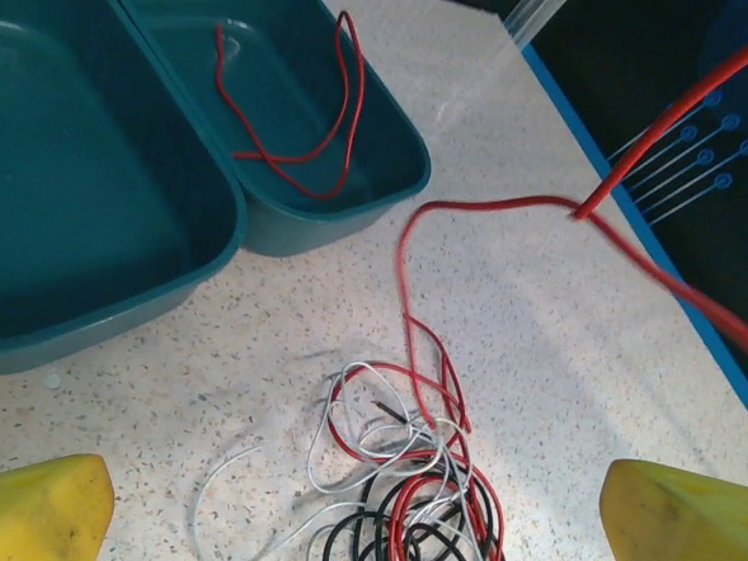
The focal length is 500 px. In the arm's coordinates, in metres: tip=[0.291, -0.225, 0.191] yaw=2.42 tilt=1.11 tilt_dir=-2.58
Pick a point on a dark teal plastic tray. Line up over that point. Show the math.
Dark teal plastic tray: pixel (92, 208)
Spot straight below the gripper: (165, 556)
Offset right in the picture: about -0.077 m
Offset up in the picture: about 0.174 m
Picture right, in the arm's axes = (cos(yaw), sin(yaw)) = (cos(2.42), sin(2.42)) = (-0.751, 0.661)
Picture up, in the arm's axes = (-sin(yaw), cos(yaw)) = (-0.661, -0.751)
Move = offset right * picture right + offset up * picture up = -0.077 * (-0.751, 0.661) + 0.174 * (-0.661, -0.751) = (-0.057, -0.182) m
Target = tip + move = (0.291, -0.225) + (-0.057, -0.182) = (0.234, -0.407) m
Distance to move = sqrt((-0.057)^2 + (-0.182)^2) = 0.191 m
Lined up before moving (within 0.02 m)? 0.191 >= 0.02, so no
